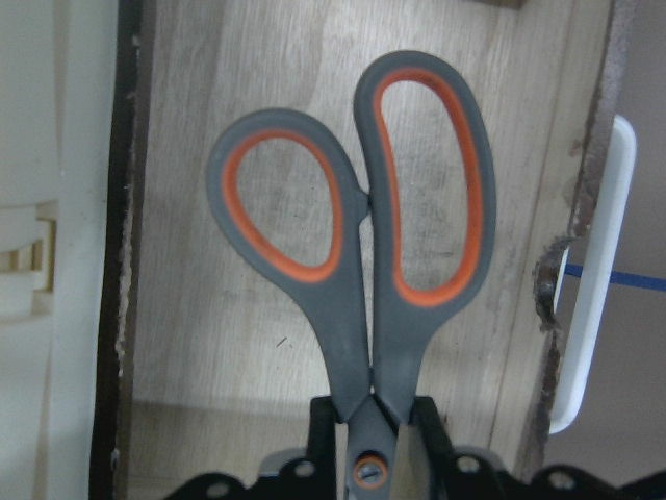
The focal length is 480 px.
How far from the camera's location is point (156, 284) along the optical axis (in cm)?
25.4

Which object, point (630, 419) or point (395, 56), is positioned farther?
point (630, 419)

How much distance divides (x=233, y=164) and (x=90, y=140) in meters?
0.058

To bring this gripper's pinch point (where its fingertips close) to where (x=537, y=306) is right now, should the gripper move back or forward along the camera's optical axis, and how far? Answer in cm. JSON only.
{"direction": "forward", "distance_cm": 6.2}

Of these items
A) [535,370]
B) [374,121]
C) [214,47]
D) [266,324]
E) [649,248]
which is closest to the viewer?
[374,121]

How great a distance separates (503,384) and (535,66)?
0.521 ft

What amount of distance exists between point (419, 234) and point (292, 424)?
12.8 centimetres

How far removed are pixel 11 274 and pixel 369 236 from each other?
12.1 centimetres

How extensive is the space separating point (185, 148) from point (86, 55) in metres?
0.095

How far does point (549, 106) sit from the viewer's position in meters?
0.226

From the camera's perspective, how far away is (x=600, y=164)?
202 millimetres

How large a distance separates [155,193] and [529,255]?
0.617 ft

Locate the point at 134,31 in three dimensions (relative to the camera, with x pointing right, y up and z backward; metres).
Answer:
(-0.067, 0.073, -0.161)

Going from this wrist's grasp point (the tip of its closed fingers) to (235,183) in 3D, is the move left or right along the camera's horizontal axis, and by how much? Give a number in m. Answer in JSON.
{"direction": "left", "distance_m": 0.040}

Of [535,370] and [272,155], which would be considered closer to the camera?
[535,370]

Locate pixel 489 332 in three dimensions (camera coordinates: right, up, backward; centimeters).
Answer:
(8.2, -4.3, -25.6)

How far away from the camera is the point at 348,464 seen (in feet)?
0.494

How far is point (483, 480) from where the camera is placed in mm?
107

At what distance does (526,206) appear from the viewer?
0.777 ft

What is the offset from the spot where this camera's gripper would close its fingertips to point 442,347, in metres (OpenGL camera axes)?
(0.050, 0.003, -0.117)

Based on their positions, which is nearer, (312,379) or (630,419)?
(312,379)

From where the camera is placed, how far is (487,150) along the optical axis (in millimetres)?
135

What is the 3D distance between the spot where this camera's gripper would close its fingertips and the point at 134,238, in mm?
106

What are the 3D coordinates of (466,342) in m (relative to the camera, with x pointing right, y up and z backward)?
(0.075, -0.051, -0.274)

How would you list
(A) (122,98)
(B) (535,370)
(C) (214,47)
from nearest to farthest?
(A) (122,98) → (B) (535,370) → (C) (214,47)

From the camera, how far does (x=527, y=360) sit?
0.224 m

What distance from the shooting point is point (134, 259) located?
0.177 m
